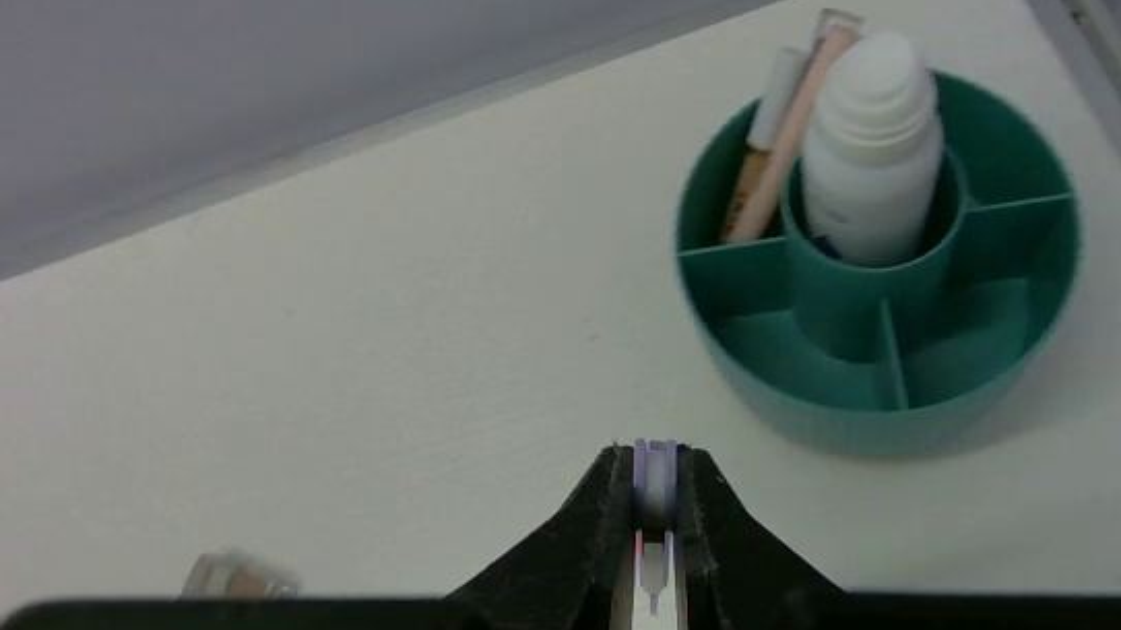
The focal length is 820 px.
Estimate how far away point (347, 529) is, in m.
0.400
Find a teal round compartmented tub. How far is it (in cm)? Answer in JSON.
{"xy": [863, 360], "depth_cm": 34.6}
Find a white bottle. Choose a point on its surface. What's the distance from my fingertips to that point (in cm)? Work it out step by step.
Where the fingertips would meet: at (653, 466), depth ≈ 14.9 cm
White bottle: at (874, 143), depth ≈ 23.3 cm
Ahead = object depth - fingertip depth = 23.3 - 14.9 = 8.4 cm
Right of the fingertips ≈ 6.3 cm
Down from the fingertips ≈ -8.1 cm
Distance = √(ahead² + right² + down²) = √(8.4² + 6.3² + (-8.1)²) = 13.3 cm
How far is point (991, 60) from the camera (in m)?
0.423
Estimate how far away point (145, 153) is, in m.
0.484
